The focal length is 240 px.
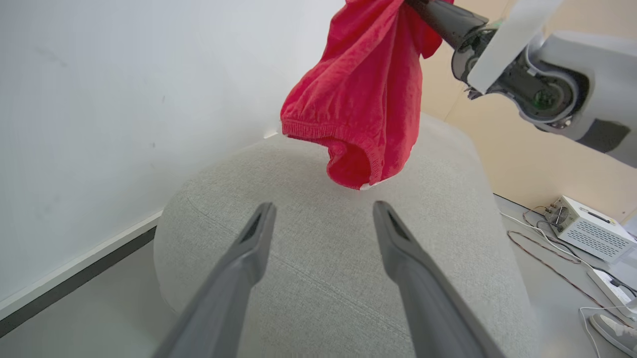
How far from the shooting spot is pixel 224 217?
30.8cm

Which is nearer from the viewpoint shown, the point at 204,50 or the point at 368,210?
the point at 368,210

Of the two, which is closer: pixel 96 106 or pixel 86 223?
pixel 96 106

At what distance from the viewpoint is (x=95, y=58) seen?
34.5 centimetres

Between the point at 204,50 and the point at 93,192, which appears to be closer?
the point at 93,192

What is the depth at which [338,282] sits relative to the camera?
10.91 inches

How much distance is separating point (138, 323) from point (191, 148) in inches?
15.59

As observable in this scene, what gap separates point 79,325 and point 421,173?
71.4cm

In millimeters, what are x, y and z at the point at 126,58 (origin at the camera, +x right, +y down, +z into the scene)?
(-318, -216, 383)

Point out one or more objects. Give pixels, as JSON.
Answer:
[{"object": "ribbed hem", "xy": [309, 129]}]

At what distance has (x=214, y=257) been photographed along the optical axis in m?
0.298

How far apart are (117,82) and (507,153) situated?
1.691 metres

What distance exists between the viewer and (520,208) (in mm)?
1479

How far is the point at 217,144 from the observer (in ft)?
2.245

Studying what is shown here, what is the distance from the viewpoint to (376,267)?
29.2 centimetres

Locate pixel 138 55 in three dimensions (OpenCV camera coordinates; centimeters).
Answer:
(-30.7, -22.8, 39.6)

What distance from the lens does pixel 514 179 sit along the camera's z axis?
1.410 meters

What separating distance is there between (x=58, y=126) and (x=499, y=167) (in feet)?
5.850
